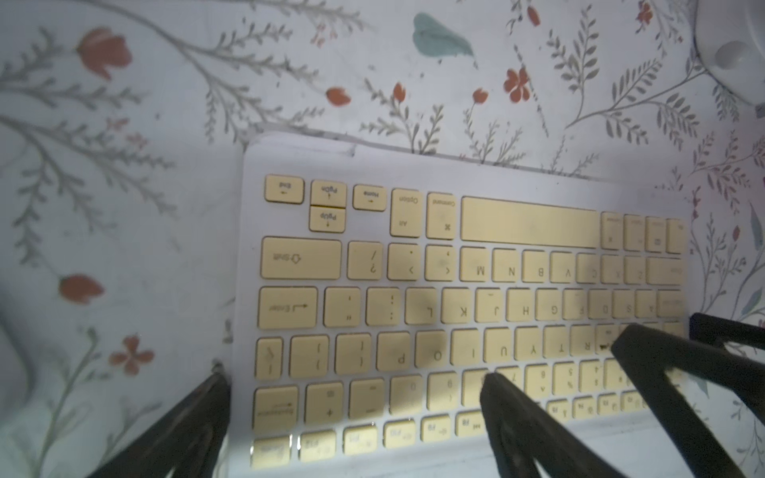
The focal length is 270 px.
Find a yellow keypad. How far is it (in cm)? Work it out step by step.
Location: (455, 297)
Opposite edges: (456, 288), (456, 323)
Apparent span = 323 − 288 = 35 px
Physical span ≈ 1.3 cm
Distance = focal length × physical span / apparent span = 270 × 1.3 / 35 = 10.0 cm
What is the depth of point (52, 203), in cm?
8.2
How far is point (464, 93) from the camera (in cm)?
11.8
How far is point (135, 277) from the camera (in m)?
0.086
